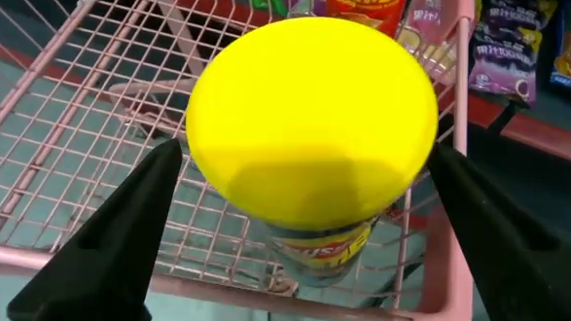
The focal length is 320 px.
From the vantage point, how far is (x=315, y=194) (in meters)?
0.08

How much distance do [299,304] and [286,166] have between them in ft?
0.34

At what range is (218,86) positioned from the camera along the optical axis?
93 mm

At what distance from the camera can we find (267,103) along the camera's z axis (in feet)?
0.29

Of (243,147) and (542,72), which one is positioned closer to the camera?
(243,147)

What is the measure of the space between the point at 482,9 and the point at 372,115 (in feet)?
2.10

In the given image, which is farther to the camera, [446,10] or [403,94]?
[446,10]

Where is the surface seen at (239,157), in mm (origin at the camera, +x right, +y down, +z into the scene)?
(-12, -1, 83)

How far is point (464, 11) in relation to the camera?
0.789 feet

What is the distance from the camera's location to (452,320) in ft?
0.51

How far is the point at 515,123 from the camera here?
50.7 cm

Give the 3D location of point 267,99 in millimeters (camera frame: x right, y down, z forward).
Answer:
(-5, -17, 88)

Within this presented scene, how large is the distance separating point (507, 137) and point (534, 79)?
3.82 inches

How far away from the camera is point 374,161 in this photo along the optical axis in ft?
0.27

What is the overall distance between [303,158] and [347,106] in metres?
0.02

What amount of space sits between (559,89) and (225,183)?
0.65 m

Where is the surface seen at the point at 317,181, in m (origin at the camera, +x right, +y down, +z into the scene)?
(0.008, 0.005, 0.080)

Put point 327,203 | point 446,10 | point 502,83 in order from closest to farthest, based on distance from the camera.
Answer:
point 327,203 → point 446,10 → point 502,83

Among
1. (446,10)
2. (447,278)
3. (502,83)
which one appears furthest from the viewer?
(502,83)

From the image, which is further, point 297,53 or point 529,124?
point 529,124

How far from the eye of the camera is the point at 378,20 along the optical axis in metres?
0.26

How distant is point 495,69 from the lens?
50.7 cm

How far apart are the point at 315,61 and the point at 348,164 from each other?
33mm
